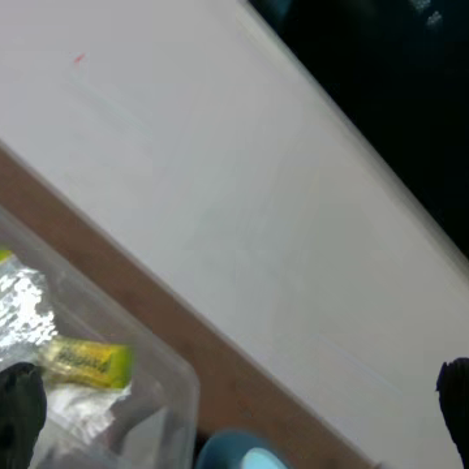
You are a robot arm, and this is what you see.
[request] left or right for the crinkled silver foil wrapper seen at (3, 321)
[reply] Left
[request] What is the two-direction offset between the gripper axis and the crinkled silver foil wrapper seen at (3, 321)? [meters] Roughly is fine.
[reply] Left: 0.18 m / down: 0.13 m
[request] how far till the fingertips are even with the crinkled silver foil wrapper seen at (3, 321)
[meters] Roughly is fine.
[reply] 0.19 m
